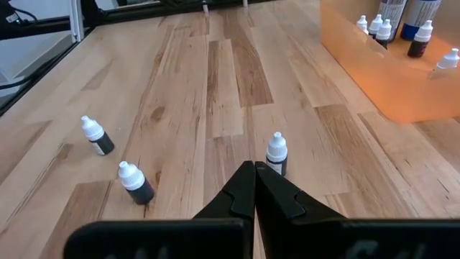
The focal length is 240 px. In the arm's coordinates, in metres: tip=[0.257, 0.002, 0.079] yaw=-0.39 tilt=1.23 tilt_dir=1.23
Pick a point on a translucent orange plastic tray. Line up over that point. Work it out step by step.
Translucent orange plastic tray: pixel (412, 92)
Going straight down, the gripper lands at: (263, 254)
Offset right in the image ≈ 0.158 m
Offset up in the image ≈ 0.123 m
Image right, in the arm's axes = (cos(yaw), sin(yaw)) = (cos(-0.39), sin(-0.39)) = (0.925, -0.380)
Image up, in the arm's axes = (-sin(yaw), cos(yaw)) = (0.380, 0.925)
Move = offset right * image right + offset up * image up = 0.158 * (0.925, -0.380) + 0.123 * (0.380, 0.925) = (0.193, 0.054) m
New position = tip + move = (0.257, 0.002) + (0.193, 0.054) = (0.450, 0.056) m
Length of the move = sqrt(0.193^2 + 0.054^2) = 0.200 m
Lined up to begin with (within 0.02 m)? 0.200 >= 0.02, so no
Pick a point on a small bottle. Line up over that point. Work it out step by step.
Small bottle: pixel (96, 135)
Going straight down, the gripper lands at: (263, 254)
Offset right in the image ≈ -0.164 m
Offset up in the image ≈ 0.114 m
Image right, in the arm's axes = (cos(yaw), sin(yaw)) = (cos(-0.39), sin(-0.39)) = (0.925, -0.380)
Image up, in the arm's axes = (-sin(yaw), cos(yaw)) = (0.380, 0.925)
Move = offset right * image right + offset up * image up = -0.164 * (0.925, -0.380) + 0.114 * (0.380, 0.925) = (-0.108, 0.168) m
New position = tip + move = (0.257, 0.002) + (-0.108, 0.168) = (0.149, 0.170) m
Length of the move = sqrt((-0.108)^2 + 0.168^2) = 0.200 m
Lined up to begin with (within 0.02 m)? 0.200 >= 0.02, so no
